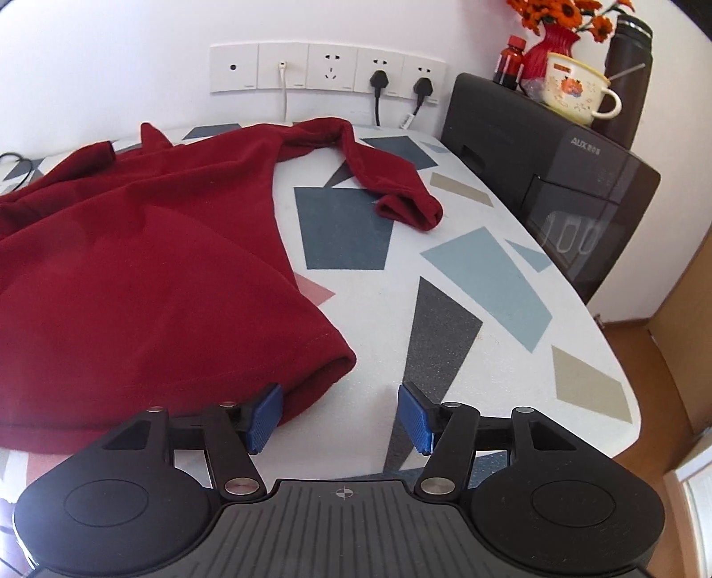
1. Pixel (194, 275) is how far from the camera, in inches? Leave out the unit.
7.0
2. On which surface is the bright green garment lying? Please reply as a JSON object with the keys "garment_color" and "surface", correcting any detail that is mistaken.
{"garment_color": "dark red, not bright green", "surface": "table with a geometric pattern"}
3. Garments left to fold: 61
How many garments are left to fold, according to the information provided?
61 garments
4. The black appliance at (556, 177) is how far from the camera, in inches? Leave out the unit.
12.8
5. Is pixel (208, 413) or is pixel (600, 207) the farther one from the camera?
pixel (600, 207)
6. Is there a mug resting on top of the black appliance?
Yes, a mug is resting on top of the black appliance.
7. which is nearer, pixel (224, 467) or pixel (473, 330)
pixel (224, 467)
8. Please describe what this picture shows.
A dark red long-sleeved garment lies on a table with a geometric pattern, near a black appliance holding several items, with a row of wall sockets behind and a black gripper in the foreground.
